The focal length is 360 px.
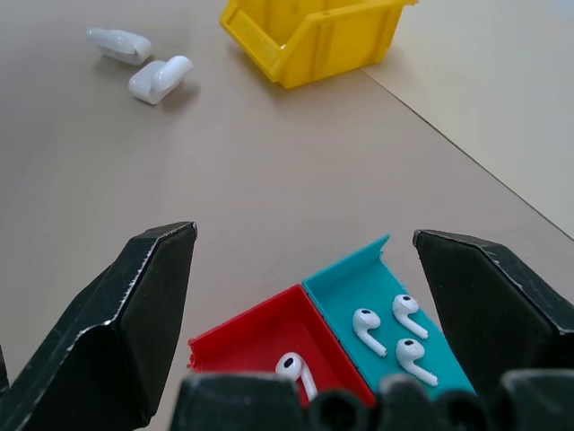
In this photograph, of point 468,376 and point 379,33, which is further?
point 379,33

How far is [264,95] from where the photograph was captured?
350mm

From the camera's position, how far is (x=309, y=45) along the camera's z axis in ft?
1.064

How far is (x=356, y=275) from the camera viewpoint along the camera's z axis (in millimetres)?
233

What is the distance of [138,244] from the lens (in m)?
0.074

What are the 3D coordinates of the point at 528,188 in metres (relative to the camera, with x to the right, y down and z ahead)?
(0.210, -0.021, 0.300)

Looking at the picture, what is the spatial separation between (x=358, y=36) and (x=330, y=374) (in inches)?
12.25

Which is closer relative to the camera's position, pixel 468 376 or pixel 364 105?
pixel 468 376

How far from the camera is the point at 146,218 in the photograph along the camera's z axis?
254 millimetres

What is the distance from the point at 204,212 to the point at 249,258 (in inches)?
2.01

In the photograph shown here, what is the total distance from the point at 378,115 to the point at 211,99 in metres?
0.163

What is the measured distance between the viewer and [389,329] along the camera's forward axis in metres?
0.215

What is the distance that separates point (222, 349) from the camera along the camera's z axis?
19.8cm

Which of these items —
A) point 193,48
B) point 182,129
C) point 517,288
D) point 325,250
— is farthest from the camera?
point 193,48

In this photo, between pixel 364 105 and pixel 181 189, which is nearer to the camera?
pixel 181 189

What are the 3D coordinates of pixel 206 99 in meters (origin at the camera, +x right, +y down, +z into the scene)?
(-0.074, -0.109, 0.341)

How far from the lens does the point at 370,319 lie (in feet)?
0.685

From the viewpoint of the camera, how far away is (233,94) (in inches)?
13.69

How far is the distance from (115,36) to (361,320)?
33.9cm

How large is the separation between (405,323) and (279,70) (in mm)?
239

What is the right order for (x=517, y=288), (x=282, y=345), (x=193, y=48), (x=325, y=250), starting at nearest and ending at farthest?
(x=517, y=288)
(x=282, y=345)
(x=325, y=250)
(x=193, y=48)

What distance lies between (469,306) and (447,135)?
300mm

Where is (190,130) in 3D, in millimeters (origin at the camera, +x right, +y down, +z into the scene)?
(-82, -73, 314)
